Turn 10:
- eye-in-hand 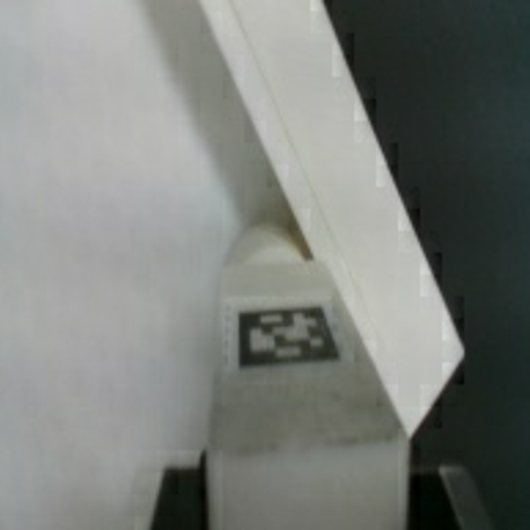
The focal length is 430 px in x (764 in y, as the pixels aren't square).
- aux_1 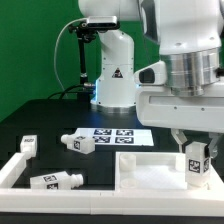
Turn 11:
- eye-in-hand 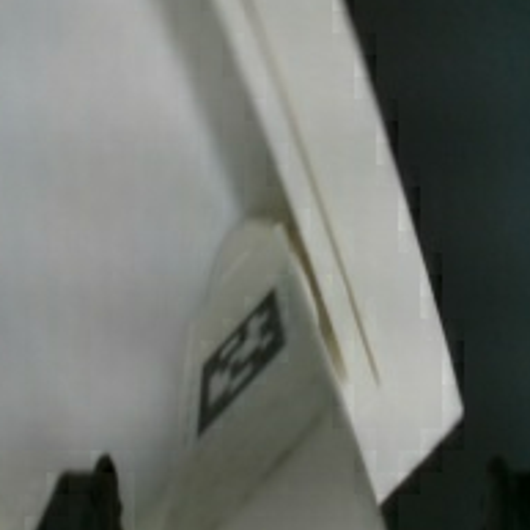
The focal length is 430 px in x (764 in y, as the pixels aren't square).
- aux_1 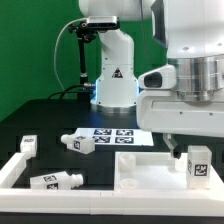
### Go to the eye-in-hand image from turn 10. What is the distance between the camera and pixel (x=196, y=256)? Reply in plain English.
Measured from the camera, pixel (x=196, y=256) is 0.156 meters away.

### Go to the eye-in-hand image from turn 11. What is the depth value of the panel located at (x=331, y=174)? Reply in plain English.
The estimated depth of the panel located at (x=331, y=174) from the camera is 0.120 meters.

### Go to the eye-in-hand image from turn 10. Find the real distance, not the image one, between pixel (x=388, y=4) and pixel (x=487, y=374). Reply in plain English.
The vector from pixel (x=388, y=4) to pixel (x=487, y=374) has a length of 0.092 meters.

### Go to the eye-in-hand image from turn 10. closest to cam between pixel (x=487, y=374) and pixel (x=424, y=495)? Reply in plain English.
Pixel (x=487, y=374) and pixel (x=424, y=495) differ in depth, and the closer of them is pixel (x=424, y=495).

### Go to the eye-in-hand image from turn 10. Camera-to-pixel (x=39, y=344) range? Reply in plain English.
In camera coordinates, pixel (x=39, y=344) has a depth of 0.154 meters.

